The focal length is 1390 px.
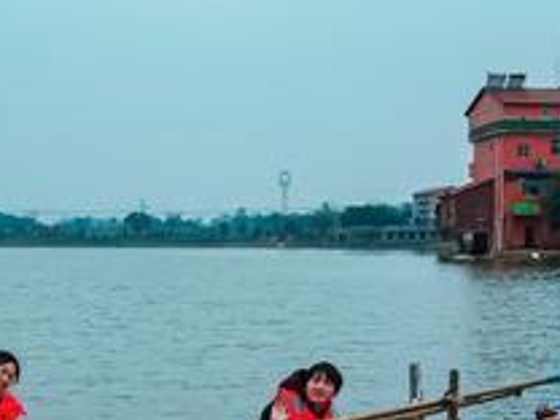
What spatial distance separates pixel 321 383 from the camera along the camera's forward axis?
1205cm

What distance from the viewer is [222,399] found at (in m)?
25.1

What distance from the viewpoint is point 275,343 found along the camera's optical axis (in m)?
37.2

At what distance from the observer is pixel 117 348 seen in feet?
118

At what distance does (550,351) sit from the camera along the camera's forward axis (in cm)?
3242

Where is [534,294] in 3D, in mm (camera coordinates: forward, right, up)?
(56712, 10276, -3457)

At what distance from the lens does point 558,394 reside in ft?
83.2

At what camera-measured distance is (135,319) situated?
48524mm

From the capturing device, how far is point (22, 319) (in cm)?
4920

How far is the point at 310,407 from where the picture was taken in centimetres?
1235

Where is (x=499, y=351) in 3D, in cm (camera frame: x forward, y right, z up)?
(3297, 517, -335)
